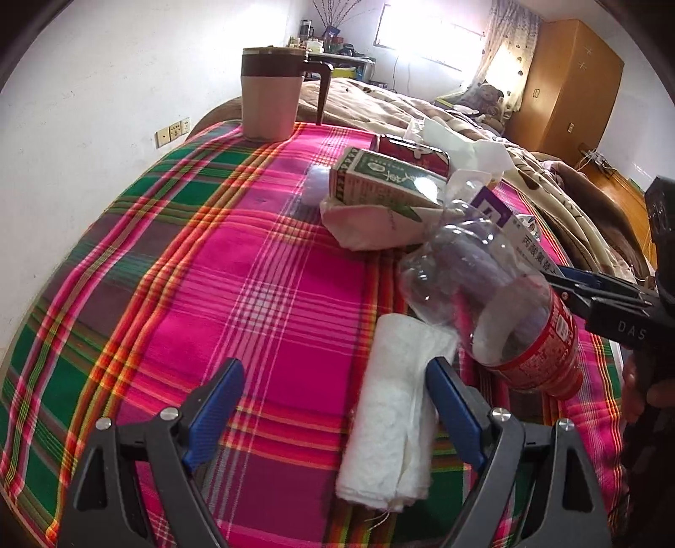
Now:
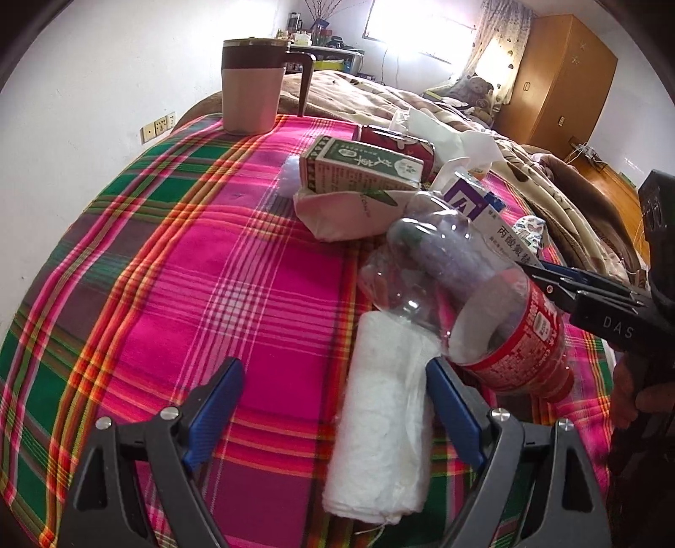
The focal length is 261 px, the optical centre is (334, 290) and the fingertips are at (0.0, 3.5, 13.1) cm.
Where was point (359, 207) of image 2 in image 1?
[386, 221]
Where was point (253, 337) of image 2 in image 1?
[280, 334]
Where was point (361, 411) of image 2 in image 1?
[370, 403]
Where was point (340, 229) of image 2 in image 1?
[366, 239]
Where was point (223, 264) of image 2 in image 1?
[250, 265]
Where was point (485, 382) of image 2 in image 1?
[509, 380]
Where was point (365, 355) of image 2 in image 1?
[377, 353]
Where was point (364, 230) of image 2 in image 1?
[389, 242]
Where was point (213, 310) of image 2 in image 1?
[240, 308]
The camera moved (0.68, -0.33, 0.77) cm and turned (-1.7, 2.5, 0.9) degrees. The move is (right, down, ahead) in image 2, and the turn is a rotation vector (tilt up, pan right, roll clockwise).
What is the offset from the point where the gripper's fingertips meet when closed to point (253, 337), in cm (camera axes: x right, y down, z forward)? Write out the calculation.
In image 1: (280, 334)
Lens distortion: too large to triangulate
Estimated depth: about 12.4 cm
Right of the camera: about -4.0 cm
Down from the camera: about 2.3 cm
Offset = (right, down, depth) - fingertips = (-4.0, 2.3, 12.4) - (0.0, 3.5, 13.1) = (-4.0, -1.2, -0.7) cm
Between the fingers? maybe
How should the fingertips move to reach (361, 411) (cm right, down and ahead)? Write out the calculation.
In image 1: (370, 403)
Lens distortion: small
Without the rotation = (370, 403) rotated by (1.7, -2.5, -0.9) degrees = (360, 393)
Shift in y = 393 - 411 = -18 px
Pixels from centre = 393 - 290 = 103 px
Depth = (focal length * move down - pixels from centre * move ahead) / shift = (261 * (-0.33) - 103 * 0.77) / (-18) = (-86.13 - 79.31) / (-18) = -165.44 / (-18) = 9.2 cm
Right of the camera: about 1.1 cm
Down from the camera: about 4.6 cm
Offset = (right, down, depth) - fingertips = (1.1, 4.6, 9.2) - (0.0, 3.5, 13.1) = (1.1, 1.1, -3.9) cm
Between the fingers? maybe
